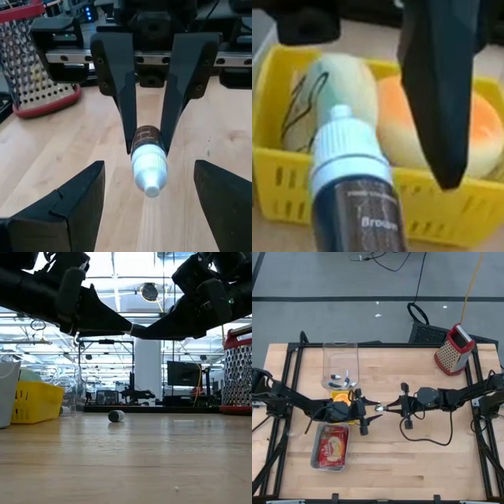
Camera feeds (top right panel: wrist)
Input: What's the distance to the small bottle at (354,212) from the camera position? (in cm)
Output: Maybe 10.2 cm.
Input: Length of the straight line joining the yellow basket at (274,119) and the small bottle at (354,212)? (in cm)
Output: Just about 23.5 cm.
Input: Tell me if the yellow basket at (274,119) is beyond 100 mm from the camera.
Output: Yes
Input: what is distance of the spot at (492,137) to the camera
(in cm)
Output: About 30.8 cm.
